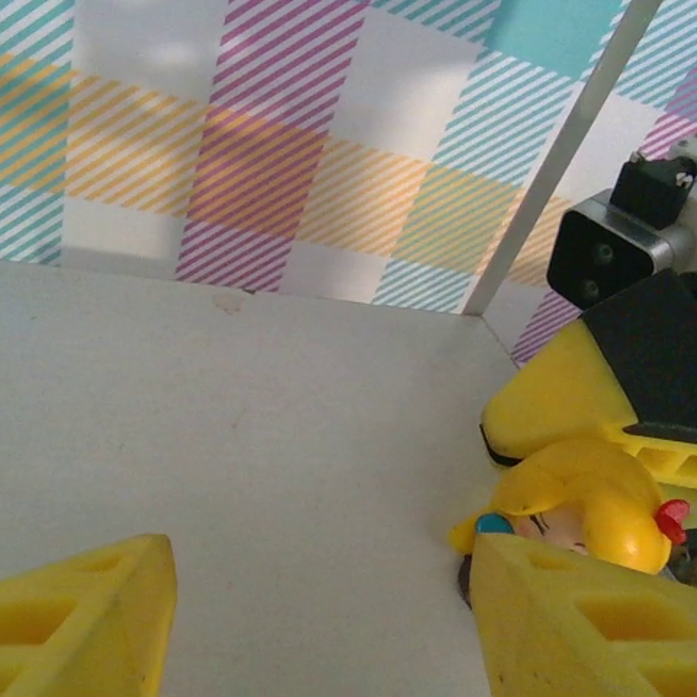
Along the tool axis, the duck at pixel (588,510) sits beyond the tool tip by 0.024 m.
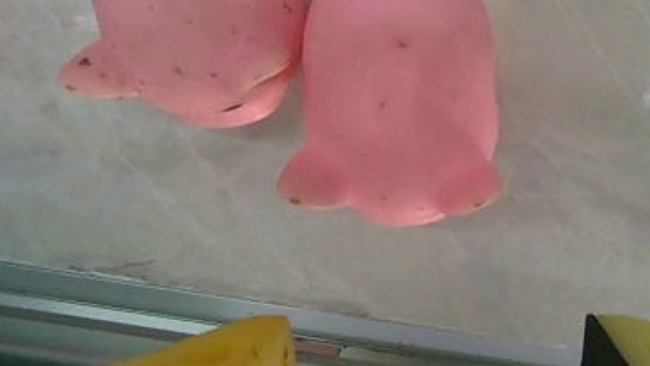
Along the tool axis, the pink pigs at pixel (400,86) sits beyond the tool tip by 0.024 m.
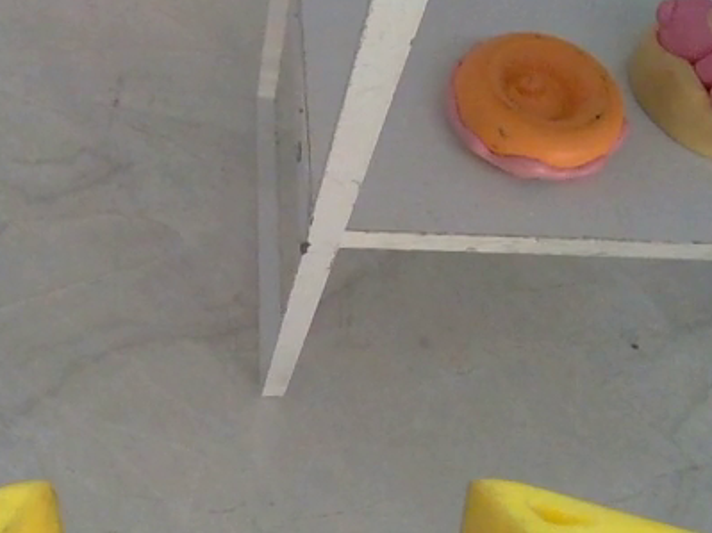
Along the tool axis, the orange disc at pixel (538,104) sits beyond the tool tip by 0.165 m.
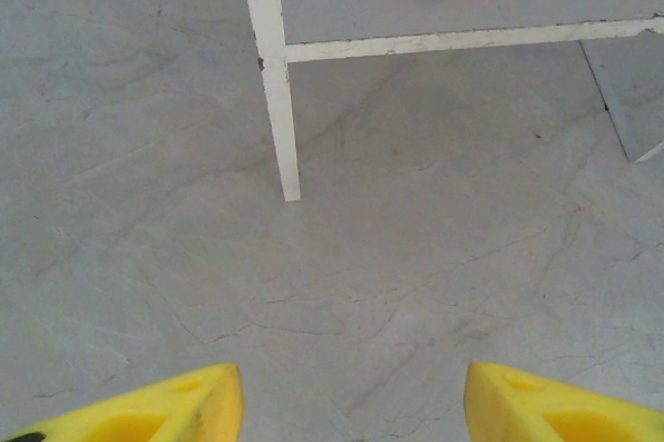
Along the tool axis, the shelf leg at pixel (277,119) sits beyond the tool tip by 0.154 m.
